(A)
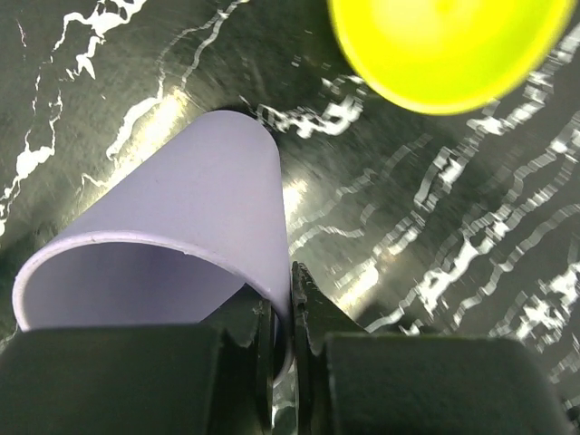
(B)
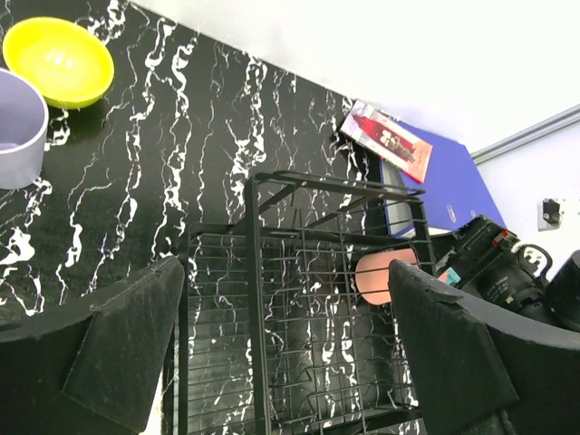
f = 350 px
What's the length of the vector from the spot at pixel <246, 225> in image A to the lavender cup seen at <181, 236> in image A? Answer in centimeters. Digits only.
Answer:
2.7
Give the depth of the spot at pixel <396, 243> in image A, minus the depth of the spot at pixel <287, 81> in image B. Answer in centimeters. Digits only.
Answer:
-42.0
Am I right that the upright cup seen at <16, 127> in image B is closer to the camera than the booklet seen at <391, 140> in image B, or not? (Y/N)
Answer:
Y
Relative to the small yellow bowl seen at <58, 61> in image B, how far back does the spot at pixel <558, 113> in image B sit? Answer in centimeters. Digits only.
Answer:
35.1
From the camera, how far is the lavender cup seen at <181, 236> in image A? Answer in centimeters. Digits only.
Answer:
9.8
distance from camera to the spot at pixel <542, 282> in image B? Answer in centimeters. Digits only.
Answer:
37.0
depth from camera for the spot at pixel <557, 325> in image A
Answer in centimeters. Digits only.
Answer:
31.1
